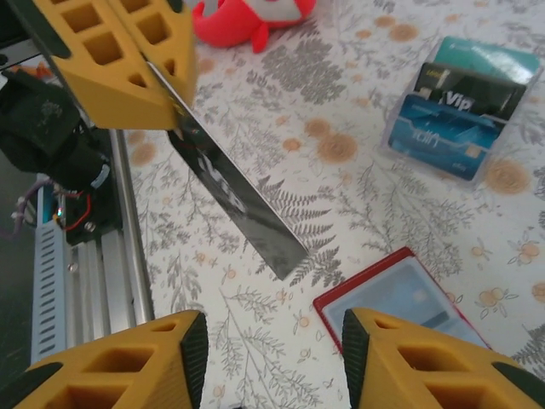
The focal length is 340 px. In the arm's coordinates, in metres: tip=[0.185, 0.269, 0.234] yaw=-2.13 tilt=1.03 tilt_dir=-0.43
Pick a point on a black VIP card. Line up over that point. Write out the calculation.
Black VIP card: pixel (464, 89)
Where the gripper would land: (333, 383)
Gap right in the picture ≈ 0.158 m
Gap up in the picture ≈ 0.249 m
Picture right, in the arm's axes = (cos(yaw), sin(yaw)) = (cos(-2.13), sin(-2.13)) = (-0.531, -0.848)
Picture up, in the arm's axes = (-sin(yaw), cos(yaw)) = (0.848, -0.531)
Move = gap right × picture right + gap up × picture up = 0.158 × (-0.531, -0.848) + 0.249 × (0.848, -0.531) = (0.127, -0.266) m
New position = tip + move = (0.185, 0.269) + (0.127, -0.266) = (0.312, 0.003) m
Length of the move = √(0.127² + (-0.266)²) = 0.295 m
Lined up to begin with (within 0.02 m)? 0.295 ≥ 0.02, so no
